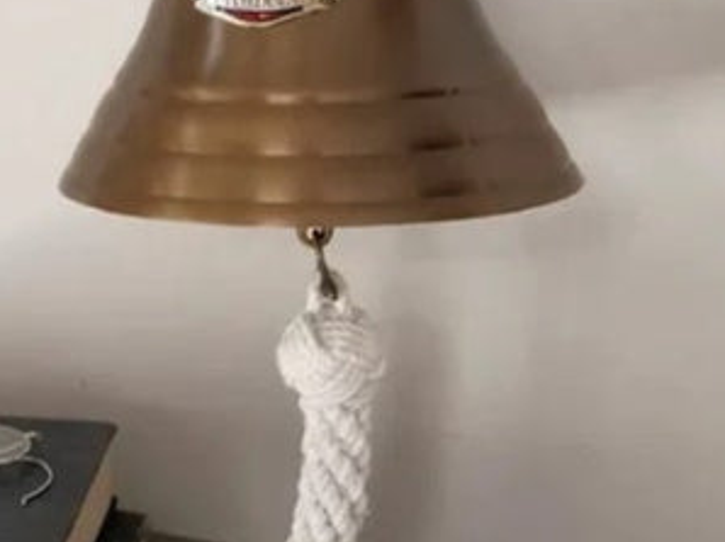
Question: Please tell me the depth of point (232, 370) as seen from the camera. (Unit: millimeters) Leave out the unit.
Answer: 981

Question: Along the viewing direction, how far away is the rope knot near (332, 356)? (Unit: millimeters) Leave out the unit.
Answer: 809

Question: How distant is point (723, 390) from the rope knot near (332, 356)? (Unit: millimeters) Leave out the unit.
Answer: 179

Question: Q: distance between point (79, 482) and point (232, 370)? (Unit: millimeters) Leave out the unit.
Answer: 118

